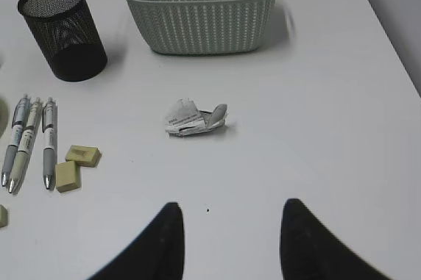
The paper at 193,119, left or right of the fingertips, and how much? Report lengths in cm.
4.1 cm to the left
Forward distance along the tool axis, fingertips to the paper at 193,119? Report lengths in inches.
Around 11.7 in
